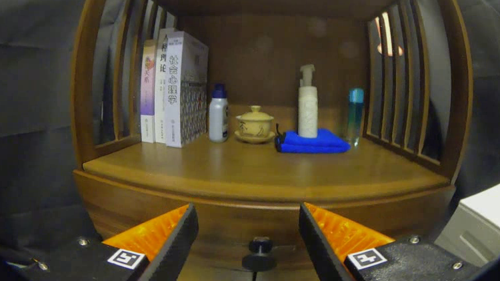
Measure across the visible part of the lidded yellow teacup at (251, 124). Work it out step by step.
True size ~ 7.6 cm
Endpoints: (237, 124), (274, 124)
Size in the image = 274 - 237 = 37 px
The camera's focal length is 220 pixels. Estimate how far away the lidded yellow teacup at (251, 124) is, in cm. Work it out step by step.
Distance from the camera = focal length * true size / size in the image = 220 * 7.6 / 37 = 45.2 cm
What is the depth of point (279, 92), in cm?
55.3
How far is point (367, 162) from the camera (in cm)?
32.1
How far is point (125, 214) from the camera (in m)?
0.23
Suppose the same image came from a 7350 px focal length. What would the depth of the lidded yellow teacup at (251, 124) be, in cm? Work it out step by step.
Distance from the camera = focal length * true size / size in the image = 7350 * 7.6 / 37 = 1509.7 cm
